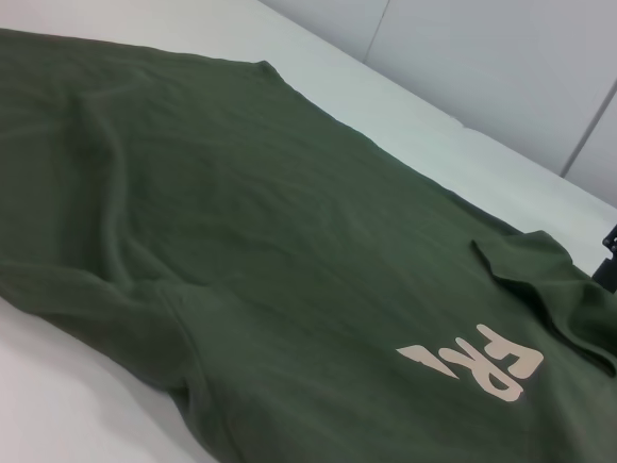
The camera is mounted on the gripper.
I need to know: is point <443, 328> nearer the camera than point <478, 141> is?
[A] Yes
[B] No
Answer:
[A]
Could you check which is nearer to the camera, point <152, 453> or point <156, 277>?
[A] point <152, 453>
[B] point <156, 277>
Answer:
[A]
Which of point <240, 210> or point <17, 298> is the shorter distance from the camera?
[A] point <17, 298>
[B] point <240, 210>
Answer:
[A]
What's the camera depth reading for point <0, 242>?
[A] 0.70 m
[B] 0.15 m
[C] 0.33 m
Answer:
[C]
